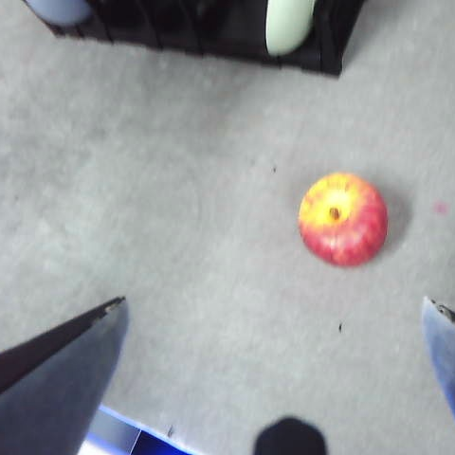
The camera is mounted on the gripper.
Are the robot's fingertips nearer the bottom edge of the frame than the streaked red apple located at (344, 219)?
Yes.
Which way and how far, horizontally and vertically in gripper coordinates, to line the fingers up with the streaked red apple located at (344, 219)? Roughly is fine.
You'd move 0.05 meters right and 0.04 meters down.
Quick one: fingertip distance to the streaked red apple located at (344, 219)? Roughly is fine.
The gap is 0.20 meters.
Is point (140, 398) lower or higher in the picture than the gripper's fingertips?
Point (140, 398) is lower in the picture.
